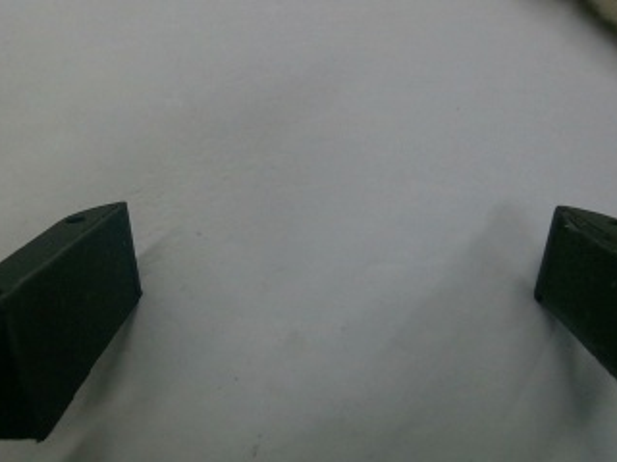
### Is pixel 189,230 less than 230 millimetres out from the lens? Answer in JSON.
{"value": true}

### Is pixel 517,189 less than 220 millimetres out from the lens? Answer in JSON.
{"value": true}

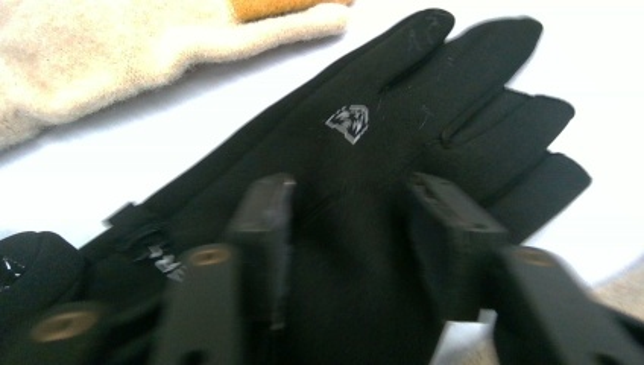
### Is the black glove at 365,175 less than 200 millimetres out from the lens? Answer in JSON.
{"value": true}

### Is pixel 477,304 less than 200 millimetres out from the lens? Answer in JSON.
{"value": true}

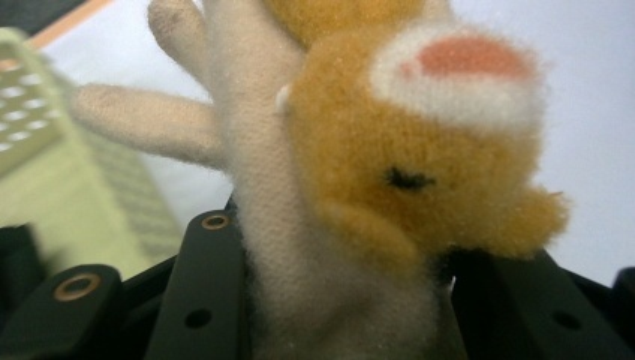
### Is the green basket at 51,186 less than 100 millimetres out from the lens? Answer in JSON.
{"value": false}

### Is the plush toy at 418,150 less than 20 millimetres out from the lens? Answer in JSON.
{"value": false}

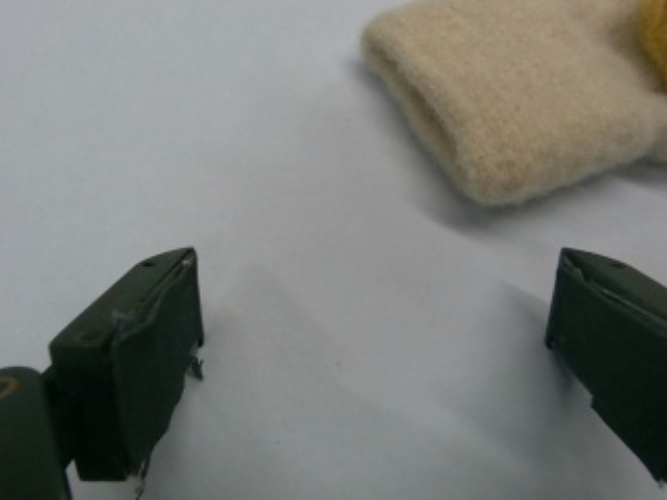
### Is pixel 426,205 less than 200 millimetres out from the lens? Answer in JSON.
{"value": true}

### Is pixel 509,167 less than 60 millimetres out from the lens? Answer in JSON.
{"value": false}

